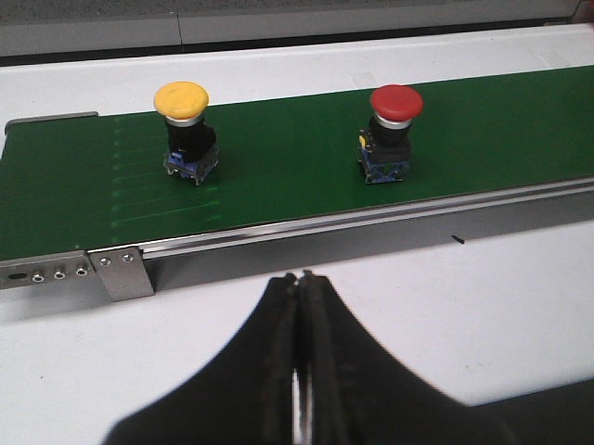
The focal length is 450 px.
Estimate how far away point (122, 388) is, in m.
0.33
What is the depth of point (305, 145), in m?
0.41
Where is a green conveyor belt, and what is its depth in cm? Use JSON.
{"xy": [85, 183], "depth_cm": 36.4}
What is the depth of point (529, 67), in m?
0.62
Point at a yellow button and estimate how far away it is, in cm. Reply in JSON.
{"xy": [180, 99], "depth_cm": 31.5}
